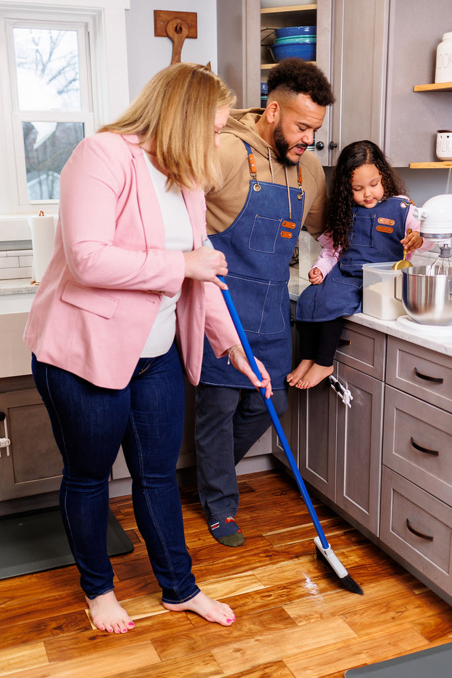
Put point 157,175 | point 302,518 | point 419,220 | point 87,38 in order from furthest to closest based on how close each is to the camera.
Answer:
1. point 87,38
2. point 302,518
3. point 419,220
4. point 157,175

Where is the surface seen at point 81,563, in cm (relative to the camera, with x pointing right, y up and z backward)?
(-39, -61, -179)

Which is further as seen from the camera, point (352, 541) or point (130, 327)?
point (352, 541)

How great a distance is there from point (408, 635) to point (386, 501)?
16.1 inches

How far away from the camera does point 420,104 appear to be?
95.3 inches

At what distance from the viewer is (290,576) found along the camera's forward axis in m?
2.10

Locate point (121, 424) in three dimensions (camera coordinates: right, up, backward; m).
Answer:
(-0.26, -0.21, -1.63)

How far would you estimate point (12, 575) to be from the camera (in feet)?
6.95

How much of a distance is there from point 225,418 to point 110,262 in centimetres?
105

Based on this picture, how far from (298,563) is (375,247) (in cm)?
109

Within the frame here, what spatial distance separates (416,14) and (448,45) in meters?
0.18

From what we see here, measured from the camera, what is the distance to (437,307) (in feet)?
6.11

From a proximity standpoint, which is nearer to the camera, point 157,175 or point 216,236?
point 157,175

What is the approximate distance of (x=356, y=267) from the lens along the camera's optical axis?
2.28 meters

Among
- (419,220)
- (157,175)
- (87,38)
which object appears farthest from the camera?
(87,38)

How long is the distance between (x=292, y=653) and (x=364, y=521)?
59cm

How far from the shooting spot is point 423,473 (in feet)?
6.22

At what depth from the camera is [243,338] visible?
1.75 m

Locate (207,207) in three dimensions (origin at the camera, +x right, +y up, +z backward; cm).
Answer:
(-6, 43, -218)

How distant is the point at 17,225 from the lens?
9.02 ft

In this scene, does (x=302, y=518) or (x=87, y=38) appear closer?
(x=302, y=518)

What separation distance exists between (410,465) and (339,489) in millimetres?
456

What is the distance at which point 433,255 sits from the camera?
2.51 meters
